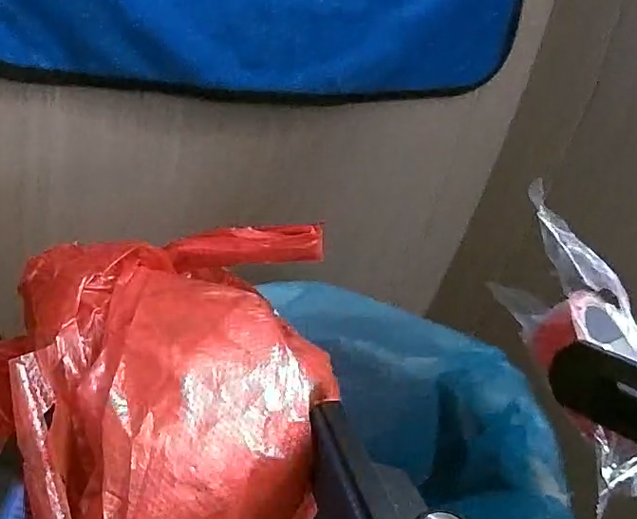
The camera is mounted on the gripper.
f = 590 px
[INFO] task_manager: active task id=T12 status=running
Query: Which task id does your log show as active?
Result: The active task id is T12.
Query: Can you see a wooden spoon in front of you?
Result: No, there is no wooden spoon in view.
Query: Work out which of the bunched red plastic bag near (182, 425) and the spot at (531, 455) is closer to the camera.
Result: The bunched red plastic bag near (182, 425)
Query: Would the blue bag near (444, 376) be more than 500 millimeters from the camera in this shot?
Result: No
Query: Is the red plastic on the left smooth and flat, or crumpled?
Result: It is crumpled and bunched up.
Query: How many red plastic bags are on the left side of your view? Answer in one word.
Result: One
